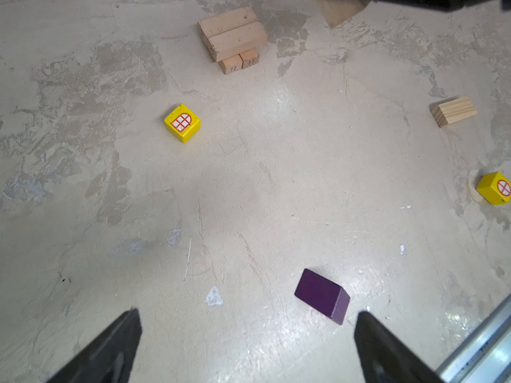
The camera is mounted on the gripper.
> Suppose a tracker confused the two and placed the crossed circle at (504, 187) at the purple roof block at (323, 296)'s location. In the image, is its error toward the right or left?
Left.
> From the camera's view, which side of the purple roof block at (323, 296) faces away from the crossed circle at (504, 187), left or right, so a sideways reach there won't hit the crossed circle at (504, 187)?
Left.
